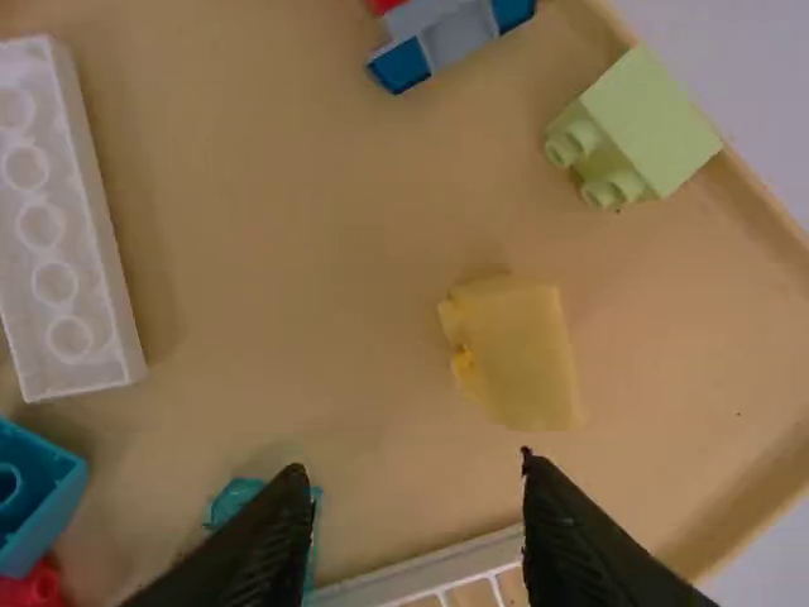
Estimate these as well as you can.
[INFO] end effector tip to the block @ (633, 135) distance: 0.09m
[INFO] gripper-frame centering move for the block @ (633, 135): right 0.05m, then up 0.06m
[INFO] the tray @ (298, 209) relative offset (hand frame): left 0.04m, then up 0.03m, then forward 0.08m
